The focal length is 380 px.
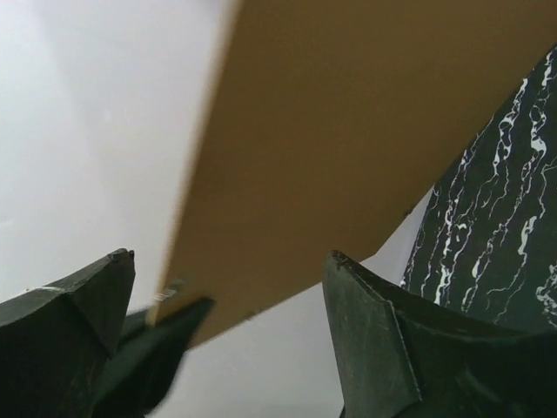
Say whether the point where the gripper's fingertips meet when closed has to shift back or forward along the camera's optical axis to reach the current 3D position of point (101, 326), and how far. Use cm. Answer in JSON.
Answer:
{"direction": "back", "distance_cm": 3.9}

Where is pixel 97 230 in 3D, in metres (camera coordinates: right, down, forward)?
(-0.285, 0.034, 0.568)

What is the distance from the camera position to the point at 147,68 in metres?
0.57

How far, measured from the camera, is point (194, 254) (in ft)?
0.63

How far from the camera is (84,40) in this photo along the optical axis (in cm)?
53.9

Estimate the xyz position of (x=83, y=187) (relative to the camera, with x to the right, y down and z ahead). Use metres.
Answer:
(-0.302, -0.033, 0.557)

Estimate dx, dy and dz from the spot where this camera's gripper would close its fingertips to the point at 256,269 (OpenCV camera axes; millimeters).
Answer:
(6, 22, 108)

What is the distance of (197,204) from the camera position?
0.550 ft

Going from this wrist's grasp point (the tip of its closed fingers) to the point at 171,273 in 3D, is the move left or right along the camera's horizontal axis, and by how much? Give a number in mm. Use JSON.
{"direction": "left", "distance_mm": 35}

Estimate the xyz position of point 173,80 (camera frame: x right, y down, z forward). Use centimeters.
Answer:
(-16.5, -20.2, 58.2)

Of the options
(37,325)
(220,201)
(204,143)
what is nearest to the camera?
(37,325)

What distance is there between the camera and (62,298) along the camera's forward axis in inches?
3.41

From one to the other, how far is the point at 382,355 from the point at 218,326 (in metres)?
0.21

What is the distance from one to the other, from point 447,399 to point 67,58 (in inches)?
25.02

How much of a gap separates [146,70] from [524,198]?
0.57 metres

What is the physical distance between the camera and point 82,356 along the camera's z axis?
0.10m

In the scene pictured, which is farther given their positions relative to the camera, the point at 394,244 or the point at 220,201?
the point at 394,244

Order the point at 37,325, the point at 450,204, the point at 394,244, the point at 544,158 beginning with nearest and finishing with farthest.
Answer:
the point at 37,325 → the point at 544,158 → the point at 450,204 → the point at 394,244

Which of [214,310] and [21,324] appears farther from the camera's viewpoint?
[214,310]

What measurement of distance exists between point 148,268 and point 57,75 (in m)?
0.33

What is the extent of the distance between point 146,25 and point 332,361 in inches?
25.85

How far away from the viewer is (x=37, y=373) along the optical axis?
74 mm

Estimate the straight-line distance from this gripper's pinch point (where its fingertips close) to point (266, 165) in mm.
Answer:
54

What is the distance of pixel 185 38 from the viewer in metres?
0.58

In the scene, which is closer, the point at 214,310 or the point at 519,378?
the point at 519,378

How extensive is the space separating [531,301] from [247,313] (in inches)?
14.79

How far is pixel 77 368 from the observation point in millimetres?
93
